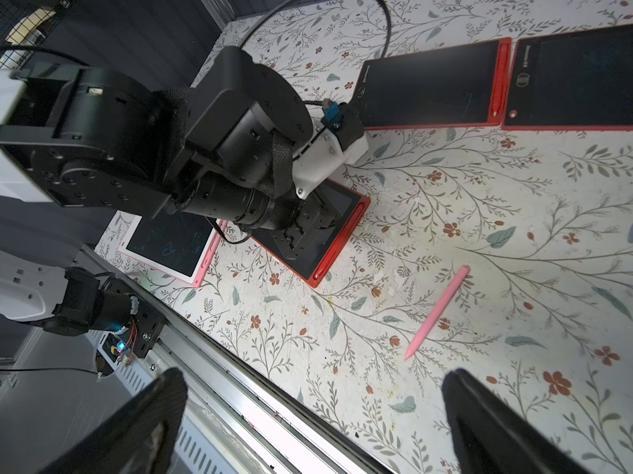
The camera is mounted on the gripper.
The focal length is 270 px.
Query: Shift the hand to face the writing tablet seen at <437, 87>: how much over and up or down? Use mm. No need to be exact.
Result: 172 mm to the right and 91 mm up to line up with the writing tablet seen at <437, 87>.
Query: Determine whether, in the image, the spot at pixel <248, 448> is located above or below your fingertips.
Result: In the image, the spot at pixel <248, 448> is below the fingertips.
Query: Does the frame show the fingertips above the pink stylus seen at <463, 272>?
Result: No.
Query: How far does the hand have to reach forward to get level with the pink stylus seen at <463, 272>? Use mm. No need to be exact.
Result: 187 mm more.
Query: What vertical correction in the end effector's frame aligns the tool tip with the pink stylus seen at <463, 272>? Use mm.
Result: In the gripper's frame, the vertical correction needed to align with the pink stylus seen at <463, 272> is 83 mm down.
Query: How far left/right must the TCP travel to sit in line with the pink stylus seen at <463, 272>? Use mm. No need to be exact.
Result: 161 mm to the right, more or less.
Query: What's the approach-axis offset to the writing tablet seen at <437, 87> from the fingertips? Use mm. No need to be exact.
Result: 380 mm.
